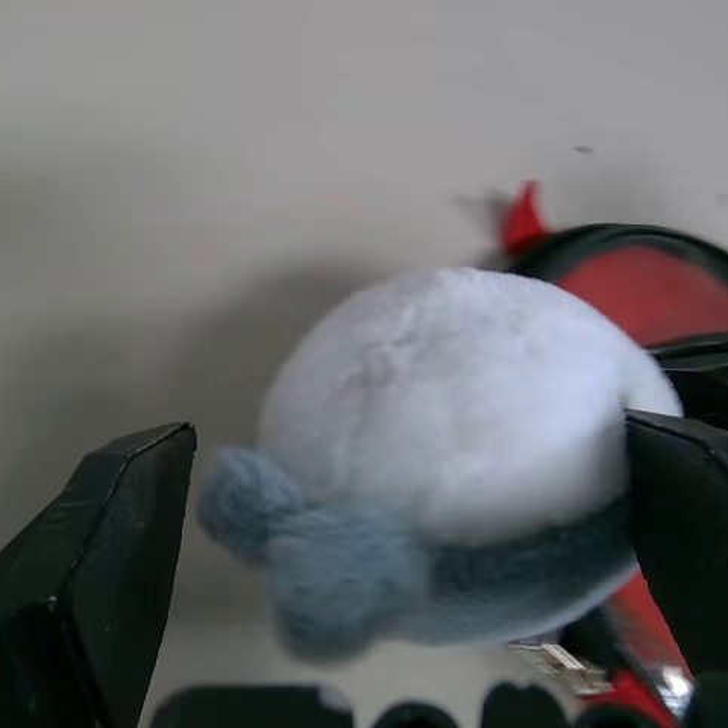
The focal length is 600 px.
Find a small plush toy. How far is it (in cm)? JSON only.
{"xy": [426, 492], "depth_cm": 8.2}
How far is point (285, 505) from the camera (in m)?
0.082
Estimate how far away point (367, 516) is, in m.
0.080
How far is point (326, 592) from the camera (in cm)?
7.7
